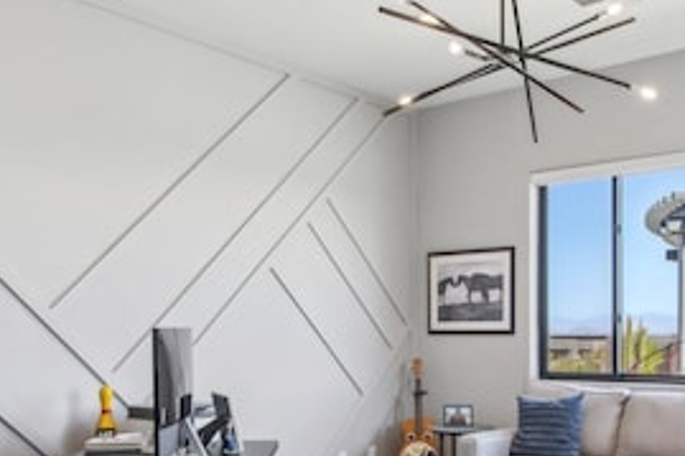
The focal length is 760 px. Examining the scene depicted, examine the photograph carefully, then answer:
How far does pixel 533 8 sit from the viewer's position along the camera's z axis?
429 centimetres

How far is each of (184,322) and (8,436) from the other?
113 centimetres

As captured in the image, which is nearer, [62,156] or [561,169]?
[62,156]

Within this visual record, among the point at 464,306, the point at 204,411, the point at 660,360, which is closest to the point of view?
the point at 204,411

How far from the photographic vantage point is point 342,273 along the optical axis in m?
5.50

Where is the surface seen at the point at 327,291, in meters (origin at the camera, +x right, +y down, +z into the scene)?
(-0.09, 0.46, 5.38)

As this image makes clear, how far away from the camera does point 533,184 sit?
5.48 meters

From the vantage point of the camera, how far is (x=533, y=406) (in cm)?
454

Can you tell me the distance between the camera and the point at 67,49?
14.0 feet

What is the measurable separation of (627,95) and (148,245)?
3.16 meters

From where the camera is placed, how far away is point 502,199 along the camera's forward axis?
5.63 metres

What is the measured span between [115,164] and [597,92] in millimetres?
3099

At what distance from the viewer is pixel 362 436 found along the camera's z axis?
18.1 feet

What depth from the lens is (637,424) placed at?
429cm

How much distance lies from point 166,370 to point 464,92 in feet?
12.4

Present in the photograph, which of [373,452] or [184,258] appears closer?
[184,258]

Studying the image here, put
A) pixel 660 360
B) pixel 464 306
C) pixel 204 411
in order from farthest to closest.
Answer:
pixel 464 306 > pixel 660 360 > pixel 204 411

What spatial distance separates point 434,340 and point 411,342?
20cm

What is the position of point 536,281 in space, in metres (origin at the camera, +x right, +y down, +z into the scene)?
(1.42, 0.40, 5.43)

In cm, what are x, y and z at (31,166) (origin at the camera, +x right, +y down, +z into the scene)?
(-150, -27, 403)

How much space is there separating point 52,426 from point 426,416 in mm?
2936

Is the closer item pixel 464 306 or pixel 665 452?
pixel 665 452

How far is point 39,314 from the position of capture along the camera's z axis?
393 cm
